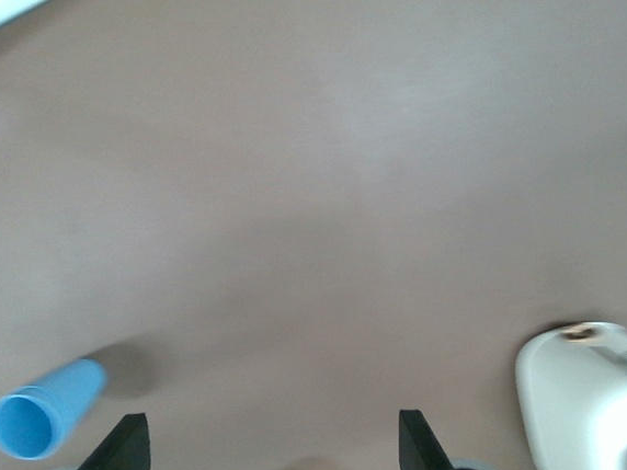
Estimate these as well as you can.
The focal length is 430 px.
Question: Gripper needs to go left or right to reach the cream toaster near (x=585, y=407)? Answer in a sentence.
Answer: For alignment with the cream toaster near (x=585, y=407), the direction of travel is right.

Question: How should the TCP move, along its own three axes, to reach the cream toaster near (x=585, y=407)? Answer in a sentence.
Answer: Using the gripper's own axes, the move from the fingertips to the cream toaster near (x=585, y=407) is 11.5 inches right, 4.3 inches down and 9.4 inches forward.

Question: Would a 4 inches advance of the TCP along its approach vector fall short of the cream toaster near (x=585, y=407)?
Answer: yes

